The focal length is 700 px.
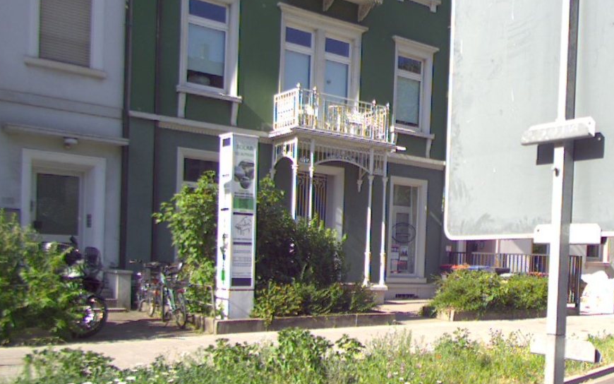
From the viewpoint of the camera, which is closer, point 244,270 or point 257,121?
point 244,270

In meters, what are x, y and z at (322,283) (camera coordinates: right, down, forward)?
(0.34, 1.81, 14.44)

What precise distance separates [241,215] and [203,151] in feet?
16.1

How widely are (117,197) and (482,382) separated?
35.8 ft

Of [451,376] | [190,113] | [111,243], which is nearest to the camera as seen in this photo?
[451,376]

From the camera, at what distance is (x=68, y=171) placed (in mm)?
16913

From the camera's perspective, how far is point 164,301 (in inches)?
558

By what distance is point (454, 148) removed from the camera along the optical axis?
3411 mm

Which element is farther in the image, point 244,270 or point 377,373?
point 244,270

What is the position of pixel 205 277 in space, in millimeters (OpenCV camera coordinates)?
(-1830, 1544, 13468)

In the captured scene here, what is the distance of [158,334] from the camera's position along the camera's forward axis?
40.0 ft

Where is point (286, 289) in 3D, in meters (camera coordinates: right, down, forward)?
(-0.37, 1.81, 13.64)

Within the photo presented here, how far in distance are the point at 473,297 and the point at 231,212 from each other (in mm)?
6073

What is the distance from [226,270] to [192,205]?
1392 mm

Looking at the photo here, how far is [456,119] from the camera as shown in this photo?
11.2ft

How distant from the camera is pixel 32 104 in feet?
52.5

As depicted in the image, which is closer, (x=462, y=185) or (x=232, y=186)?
(x=462, y=185)

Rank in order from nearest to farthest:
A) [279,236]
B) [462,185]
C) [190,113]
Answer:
1. [462,185]
2. [279,236]
3. [190,113]

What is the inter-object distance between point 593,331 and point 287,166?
8872 mm

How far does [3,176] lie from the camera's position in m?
15.6

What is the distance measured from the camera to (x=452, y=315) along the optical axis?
15.4 meters

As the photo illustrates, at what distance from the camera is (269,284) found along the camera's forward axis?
13569 millimetres

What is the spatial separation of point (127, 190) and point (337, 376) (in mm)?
10553
